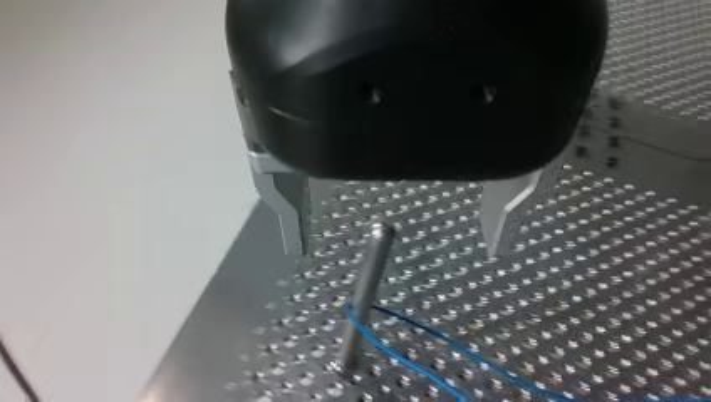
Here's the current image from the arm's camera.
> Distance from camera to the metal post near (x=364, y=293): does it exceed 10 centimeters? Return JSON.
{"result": true}
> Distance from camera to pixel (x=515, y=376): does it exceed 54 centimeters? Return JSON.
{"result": false}
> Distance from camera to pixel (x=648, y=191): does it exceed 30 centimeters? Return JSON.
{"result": true}
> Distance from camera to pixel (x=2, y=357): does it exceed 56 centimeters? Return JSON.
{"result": false}
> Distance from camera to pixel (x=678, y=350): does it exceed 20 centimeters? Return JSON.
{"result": true}
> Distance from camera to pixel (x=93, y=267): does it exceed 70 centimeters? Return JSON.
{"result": false}
